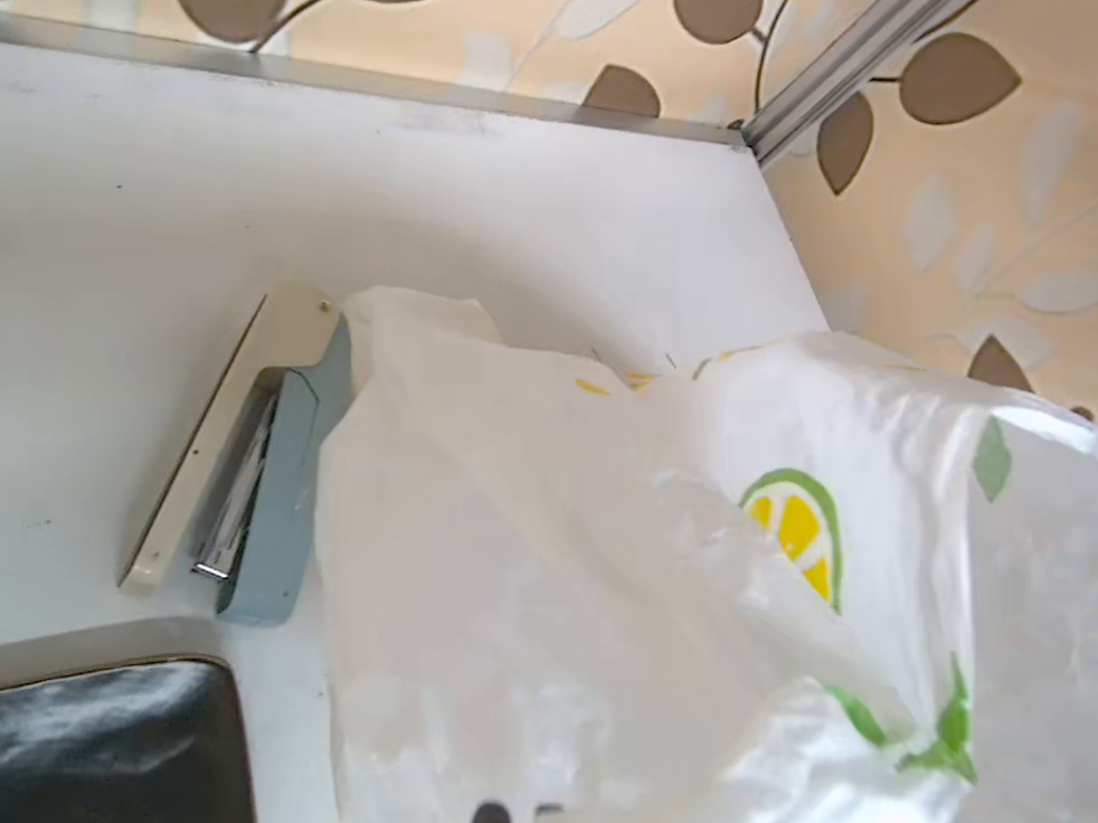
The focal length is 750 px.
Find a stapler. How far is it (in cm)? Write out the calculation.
Pixel: (234, 512)
Edges: (213, 579), (340, 316)
Size in pixels = sqrt((340 - 213)**2 + (579 - 316)**2) = 292 px
Actual size ~ 12.8 cm
Depth = focal length * actual size / size in pixels = 750 * 12.8 / 292 = 32.9 cm
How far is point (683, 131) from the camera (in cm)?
69.9
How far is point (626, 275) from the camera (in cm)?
56.1
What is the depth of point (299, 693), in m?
0.33
